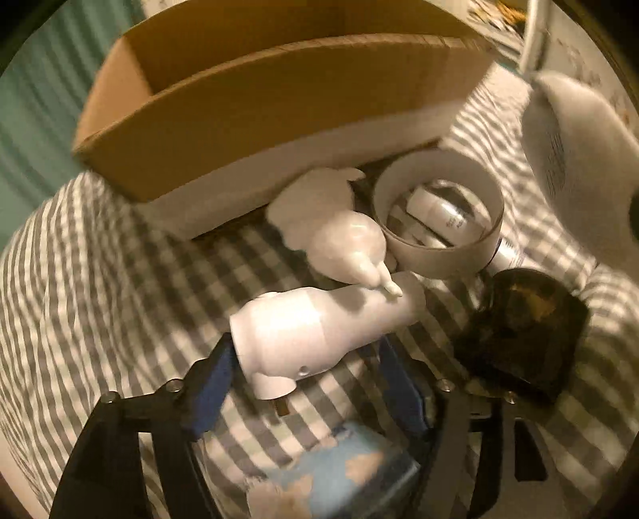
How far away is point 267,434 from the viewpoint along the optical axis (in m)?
0.116

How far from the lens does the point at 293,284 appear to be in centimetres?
14.5

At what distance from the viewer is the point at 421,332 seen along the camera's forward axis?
13.3 centimetres

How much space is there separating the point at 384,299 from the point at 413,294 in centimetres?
1.8

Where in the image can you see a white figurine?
(339, 236)

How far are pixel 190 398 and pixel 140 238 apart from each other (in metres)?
0.157

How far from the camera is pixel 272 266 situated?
0.493 ft

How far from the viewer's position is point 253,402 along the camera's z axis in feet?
0.406

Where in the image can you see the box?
[279, 131]

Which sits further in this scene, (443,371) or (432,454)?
(443,371)

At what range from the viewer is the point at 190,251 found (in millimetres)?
158

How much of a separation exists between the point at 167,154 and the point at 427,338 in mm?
162

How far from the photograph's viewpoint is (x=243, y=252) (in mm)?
156

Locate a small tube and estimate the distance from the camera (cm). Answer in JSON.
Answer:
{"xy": [443, 215], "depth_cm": 14.7}

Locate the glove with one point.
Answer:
[575, 151]

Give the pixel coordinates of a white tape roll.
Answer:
(439, 255)

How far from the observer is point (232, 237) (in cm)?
16.1

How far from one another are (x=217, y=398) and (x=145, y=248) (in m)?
0.140

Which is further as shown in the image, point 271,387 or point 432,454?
point 271,387

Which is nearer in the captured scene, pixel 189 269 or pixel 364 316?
pixel 364 316

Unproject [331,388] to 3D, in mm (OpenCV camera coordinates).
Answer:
(11, 63, 127)

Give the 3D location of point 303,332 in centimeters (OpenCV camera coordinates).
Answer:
(-0.3, 2.5, 10.5)
